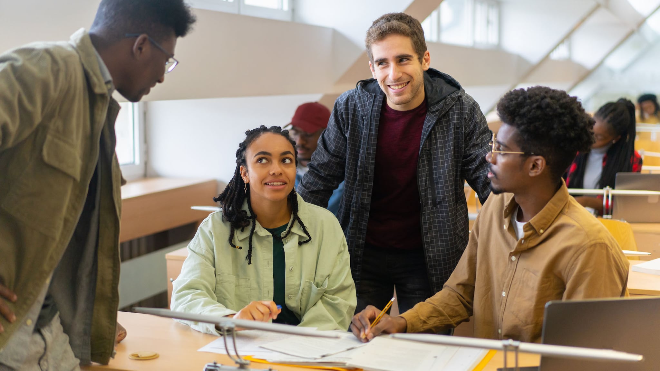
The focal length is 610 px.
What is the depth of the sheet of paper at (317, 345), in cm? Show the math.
Endpoints: (263, 347), (363, 343)
Physical span ≈ 25.6 cm
Apparent span = √((363 - 263)² + (347 - 343)²) = 100 px
Depth = focal length · physical span / apparent span = 610 · 25.6 / 100 = 156.2 cm
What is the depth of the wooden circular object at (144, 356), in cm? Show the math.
Endpoints: (128, 355), (159, 355)
Physical span ≈ 7.6 cm
Apparent span = 159 - 128 = 31 px
Depth = focal length · physical span / apparent span = 610 · 7.6 / 31 = 149.5 cm
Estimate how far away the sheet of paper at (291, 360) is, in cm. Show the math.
Endpoints: (253, 358), (350, 355)
Physical span ≈ 23.2 cm
Apparent span = √((350 - 253)² + (358 - 355)²) = 97 px
Depth = focal length · physical span / apparent span = 610 · 23.2 / 97 = 145.9 cm
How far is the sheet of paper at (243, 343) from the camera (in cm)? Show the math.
Endpoints: (198, 350), (289, 335)
Physical span ≈ 24.0 cm
Apparent span = √((289 - 198)² + (350 - 335)²) = 92 px
Depth = focal length · physical span / apparent span = 610 · 24.0 / 92 = 159.1 cm
